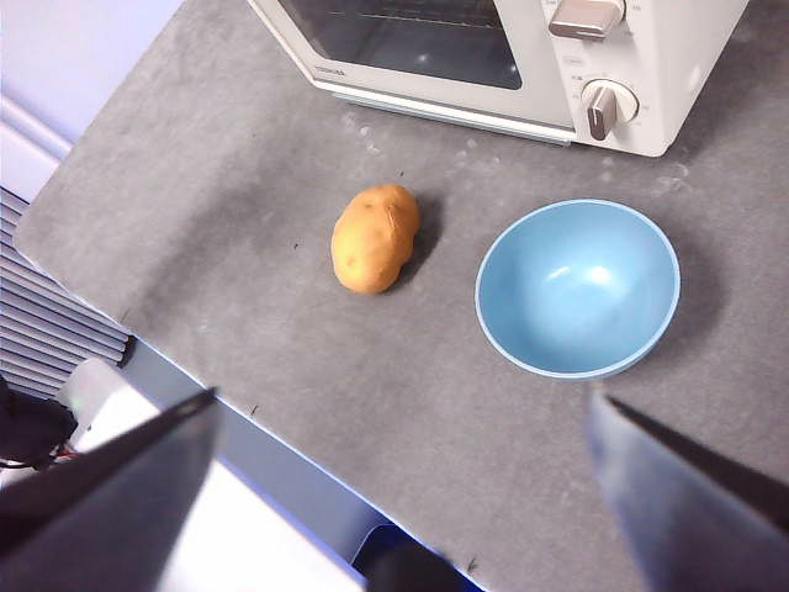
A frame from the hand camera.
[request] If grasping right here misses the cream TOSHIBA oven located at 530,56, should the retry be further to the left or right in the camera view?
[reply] right
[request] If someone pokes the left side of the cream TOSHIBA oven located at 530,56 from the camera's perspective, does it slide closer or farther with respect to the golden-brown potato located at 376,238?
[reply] farther
